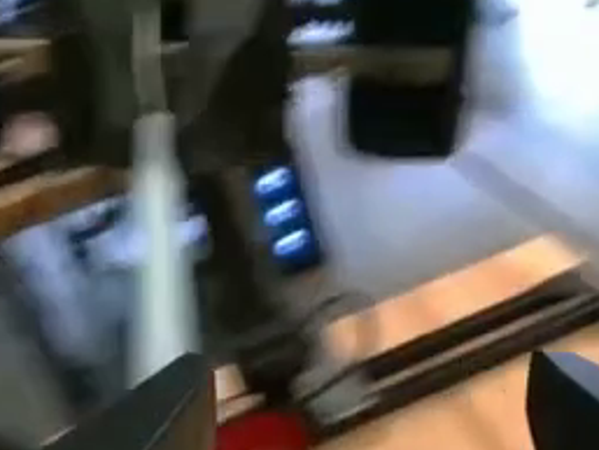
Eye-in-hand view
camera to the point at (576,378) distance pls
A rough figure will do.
roughly 10 cm
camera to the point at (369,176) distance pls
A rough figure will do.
roughly 330 cm
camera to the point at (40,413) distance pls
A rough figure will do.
roughly 238 cm
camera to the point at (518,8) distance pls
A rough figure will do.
roughly 454 cm
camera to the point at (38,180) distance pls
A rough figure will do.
roughly 171 cm
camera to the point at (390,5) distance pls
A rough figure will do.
roughly 23 cm
